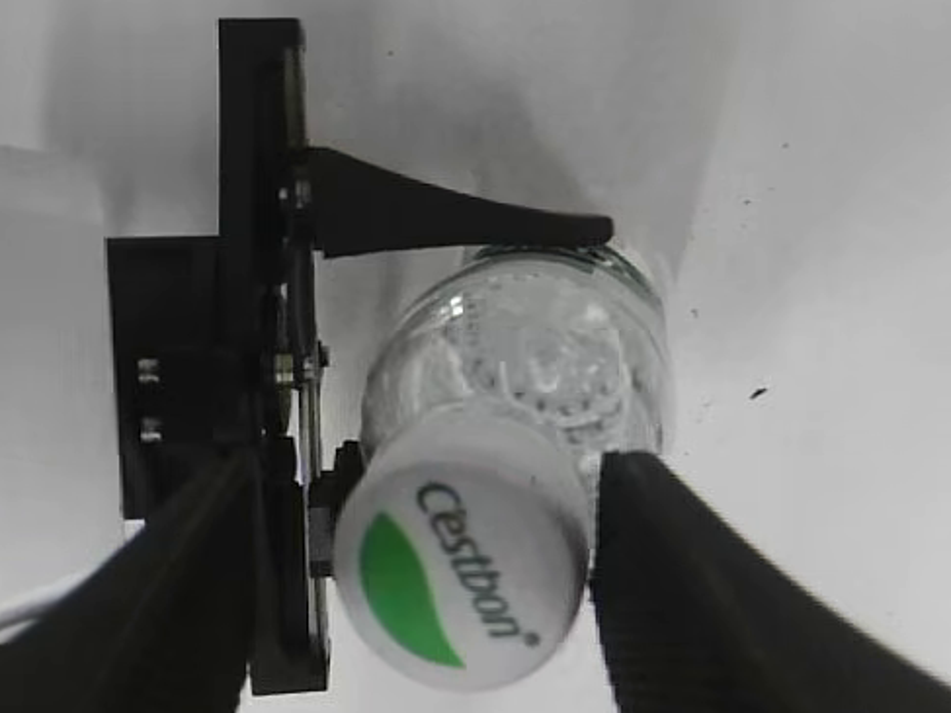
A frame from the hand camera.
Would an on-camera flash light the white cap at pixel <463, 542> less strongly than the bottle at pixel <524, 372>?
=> No
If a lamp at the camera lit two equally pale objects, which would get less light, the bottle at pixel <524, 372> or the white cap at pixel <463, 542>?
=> The bottle
